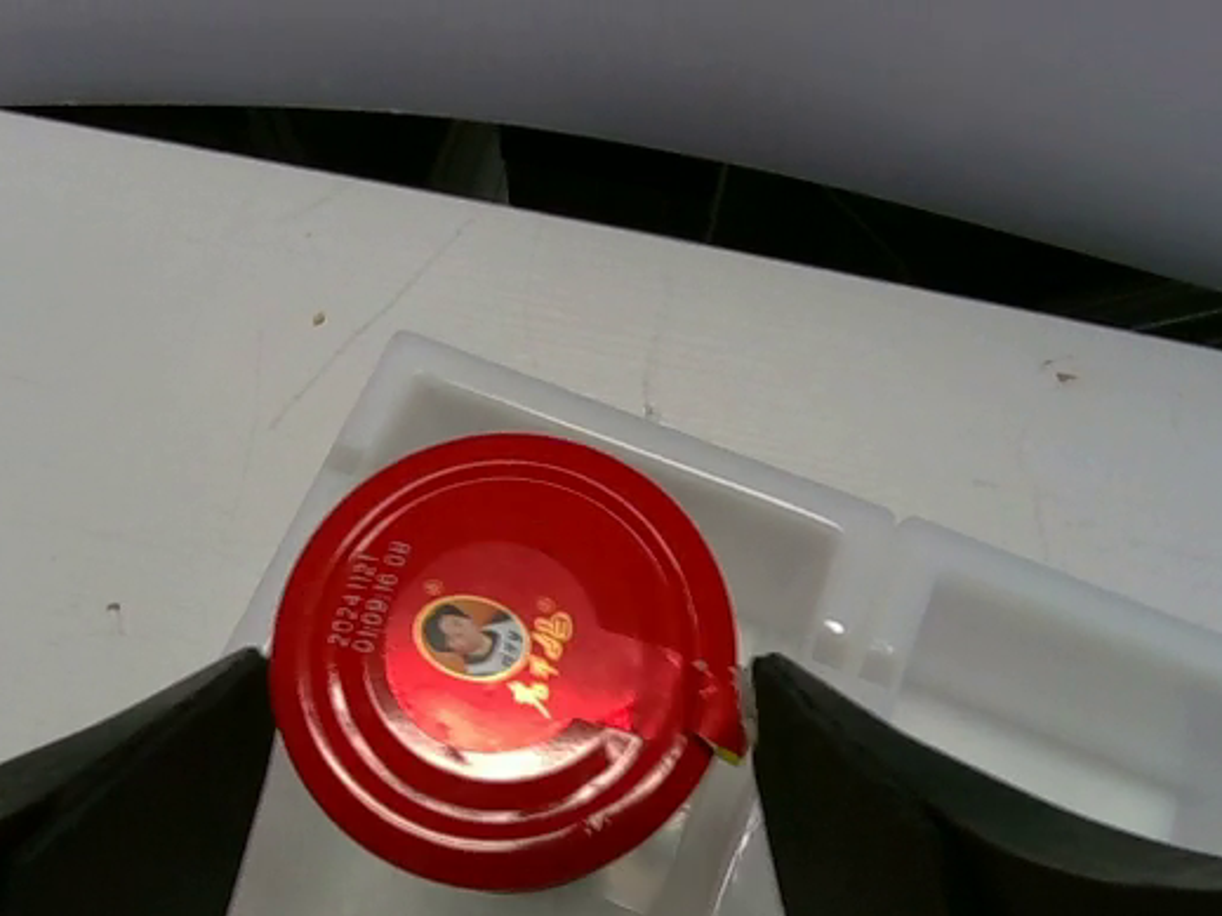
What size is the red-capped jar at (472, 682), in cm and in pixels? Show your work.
Actual size ≈ 6.5 cm
Opposite edges: (310, 791), (698, 532)
Size in the image = √((698 - 310)² + (791 - 532)²) = 467 px
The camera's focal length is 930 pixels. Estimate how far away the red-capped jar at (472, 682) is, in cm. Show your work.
Distance = focal length × actual size / size in the image = 930 × 6.5 / 467 = 12.9 cm
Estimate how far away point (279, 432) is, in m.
0.291
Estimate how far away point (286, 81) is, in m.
0.343
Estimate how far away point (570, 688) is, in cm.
12.7
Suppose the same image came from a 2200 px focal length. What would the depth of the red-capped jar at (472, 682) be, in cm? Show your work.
Distance = focal length × actual size / size in the image = 2200 × 6.5 / 467 = 30.6 cm
